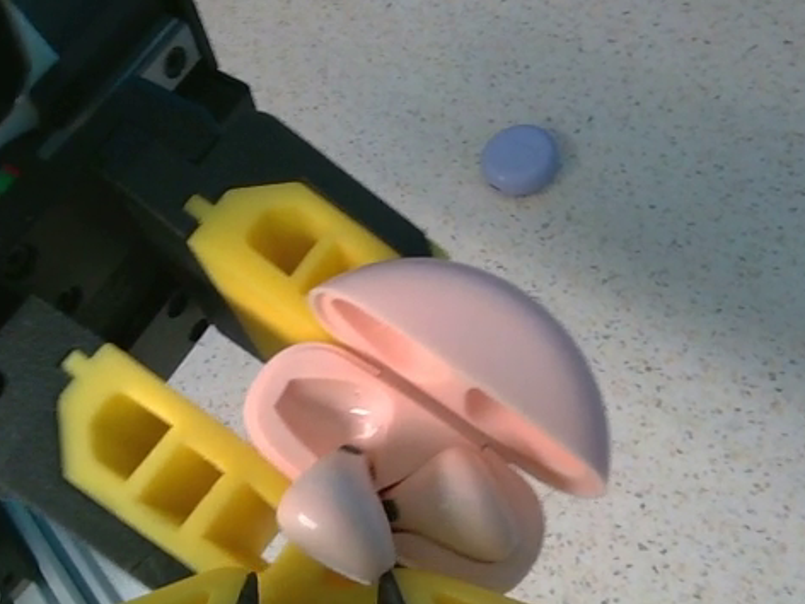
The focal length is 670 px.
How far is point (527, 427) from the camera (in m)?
0.085
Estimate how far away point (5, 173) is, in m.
0.110
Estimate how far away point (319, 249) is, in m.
0.107
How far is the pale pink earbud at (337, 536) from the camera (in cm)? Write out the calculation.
Real span ≈ 1.5 cm
Endpoints: (315, 464), (351, 578)
Span in the image = √((351 - 315)² + (578 - 464)²) = 120 px
Distance from the camera = focal length × real span / span in the image = 670 × 1.5 / 120 = 8.4 cm
